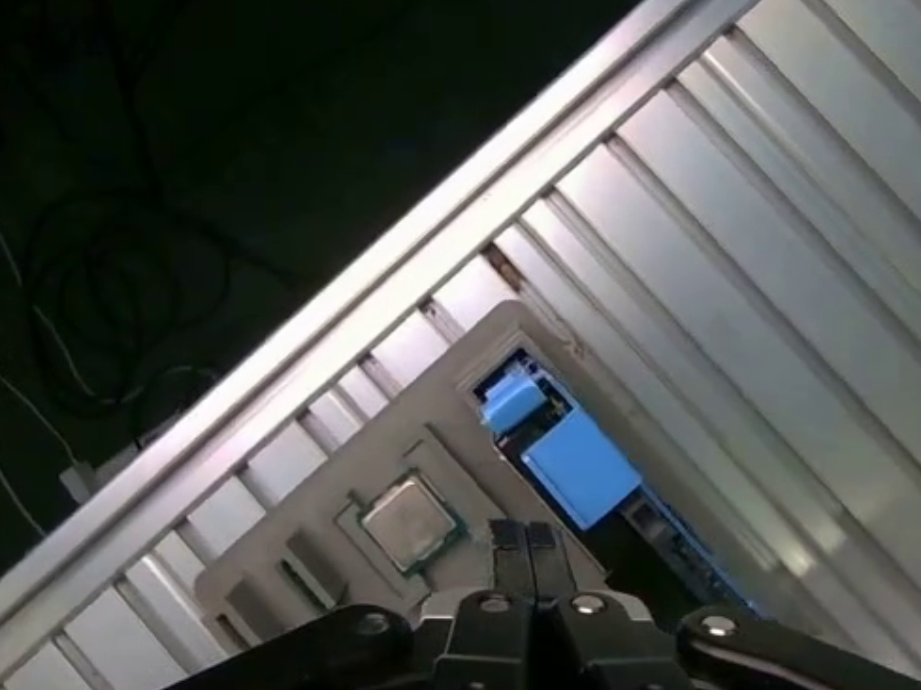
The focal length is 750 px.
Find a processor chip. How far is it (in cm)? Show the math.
Pixel: (407, 521)
Opposite edges: (385, 494), (434, 553)
Span in pixels = sqrt((434 - 385)**2 + (553 - 494)**2) = 77 px
Actual span ~ 3.5 cm
Distance = focal length * actual span / span in pixels = 750 * 3.5 / 77 = 34.1 cm
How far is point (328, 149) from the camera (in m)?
1.197
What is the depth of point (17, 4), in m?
1.217
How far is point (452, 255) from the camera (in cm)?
35.9
